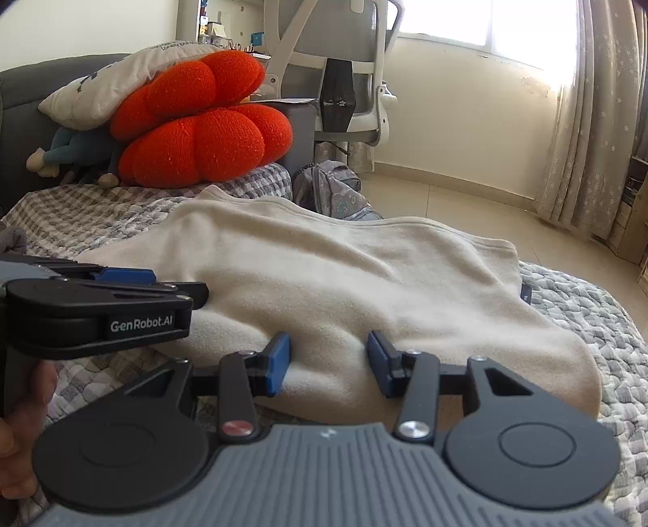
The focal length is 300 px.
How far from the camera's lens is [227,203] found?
1.043 feet

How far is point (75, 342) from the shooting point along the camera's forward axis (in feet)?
0.223

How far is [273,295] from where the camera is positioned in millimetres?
178

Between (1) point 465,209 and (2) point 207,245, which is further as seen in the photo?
(1) point 465,209

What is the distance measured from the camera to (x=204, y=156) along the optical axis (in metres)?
0.424

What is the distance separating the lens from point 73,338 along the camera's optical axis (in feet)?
0.221

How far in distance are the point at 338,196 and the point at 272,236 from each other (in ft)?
1.615

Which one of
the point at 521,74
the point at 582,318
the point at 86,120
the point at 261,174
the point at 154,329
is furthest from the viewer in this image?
the point at 521,74

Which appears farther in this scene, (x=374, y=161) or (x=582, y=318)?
(x=374, y=161)

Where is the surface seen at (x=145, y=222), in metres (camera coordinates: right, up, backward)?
(-0.219, 0.056, -0.315)

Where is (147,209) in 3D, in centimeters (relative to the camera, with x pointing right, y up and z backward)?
(-24.0, 8.0, -34.8)

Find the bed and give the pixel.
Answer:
(587, 308)

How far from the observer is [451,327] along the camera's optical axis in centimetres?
15.3

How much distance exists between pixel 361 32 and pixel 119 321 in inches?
41.79

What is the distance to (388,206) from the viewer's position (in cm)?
155.8

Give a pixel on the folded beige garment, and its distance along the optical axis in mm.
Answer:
(357,284), 201 mm

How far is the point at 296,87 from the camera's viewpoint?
85.3cm

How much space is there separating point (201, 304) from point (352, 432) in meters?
0.156

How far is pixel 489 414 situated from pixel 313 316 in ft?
0.393
